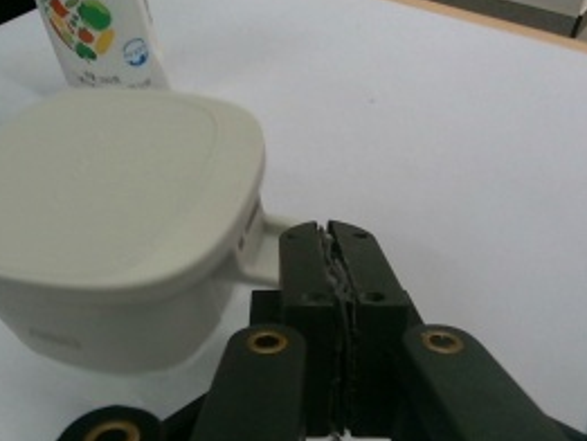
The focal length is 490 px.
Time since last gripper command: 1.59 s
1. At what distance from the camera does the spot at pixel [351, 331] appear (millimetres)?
about 81 mm
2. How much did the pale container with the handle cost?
I can't tell from the photo.
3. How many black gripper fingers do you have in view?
I can see two black gripper fingers.
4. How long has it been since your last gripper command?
1.59 seconds
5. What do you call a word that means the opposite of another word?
An antonym
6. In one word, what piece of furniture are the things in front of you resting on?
Table
